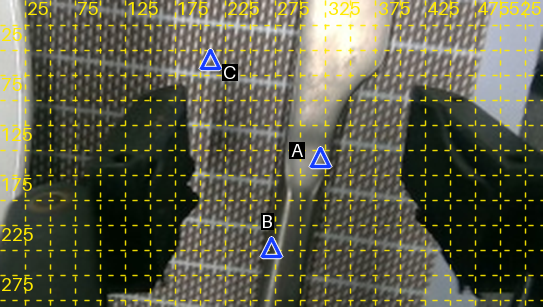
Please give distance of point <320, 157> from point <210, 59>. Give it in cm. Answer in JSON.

{"result_cm": 3.7}

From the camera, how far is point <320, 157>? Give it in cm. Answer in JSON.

{"result_cm": 11.5}

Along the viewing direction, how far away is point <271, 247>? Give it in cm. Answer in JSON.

{"result_cm": 12.1}

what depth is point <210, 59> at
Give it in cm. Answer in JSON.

{"result_cm": 11.2}

